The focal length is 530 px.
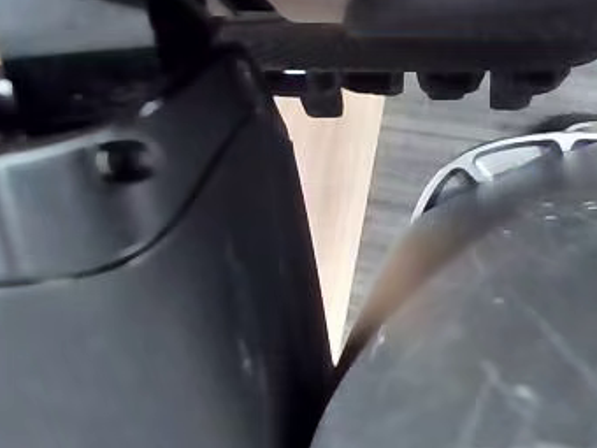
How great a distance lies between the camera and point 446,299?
7.6 cm

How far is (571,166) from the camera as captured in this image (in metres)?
0.104

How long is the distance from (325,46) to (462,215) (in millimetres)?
43

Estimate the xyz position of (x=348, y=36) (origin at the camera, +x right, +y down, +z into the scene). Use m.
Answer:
(0.007, -0.027, 0.076)

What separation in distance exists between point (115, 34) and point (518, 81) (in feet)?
0.251

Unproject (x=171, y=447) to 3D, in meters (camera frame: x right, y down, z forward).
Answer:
(-0.012, 0.022, 0.057)

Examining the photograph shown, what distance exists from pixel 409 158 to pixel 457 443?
583mm

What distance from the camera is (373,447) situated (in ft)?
0.205

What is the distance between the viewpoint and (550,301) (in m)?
0.067

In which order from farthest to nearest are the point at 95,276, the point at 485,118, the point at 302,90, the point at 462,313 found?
1. the point at 485,118
2. the point at 302,90
3. the point at 462,313
4. the point at 95,276

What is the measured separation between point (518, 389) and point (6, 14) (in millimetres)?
66

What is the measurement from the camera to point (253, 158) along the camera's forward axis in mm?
59

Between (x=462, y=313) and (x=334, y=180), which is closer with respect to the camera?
(x=462, y=313)

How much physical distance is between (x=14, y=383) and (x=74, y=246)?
0.60 inches

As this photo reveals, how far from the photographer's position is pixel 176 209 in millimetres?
52

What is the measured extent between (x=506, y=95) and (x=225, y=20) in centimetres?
6.5

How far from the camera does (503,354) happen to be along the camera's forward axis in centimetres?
6.3

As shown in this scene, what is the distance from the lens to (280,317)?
6.2 cm

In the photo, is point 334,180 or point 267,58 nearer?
point 267,58

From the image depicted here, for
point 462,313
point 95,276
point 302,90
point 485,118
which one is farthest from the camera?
point 485,118

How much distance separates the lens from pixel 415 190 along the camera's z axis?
619 millimetres

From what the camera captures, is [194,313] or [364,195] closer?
[194,313]

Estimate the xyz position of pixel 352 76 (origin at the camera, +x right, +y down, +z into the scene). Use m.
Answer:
(0.011, -0.031, 0.109)
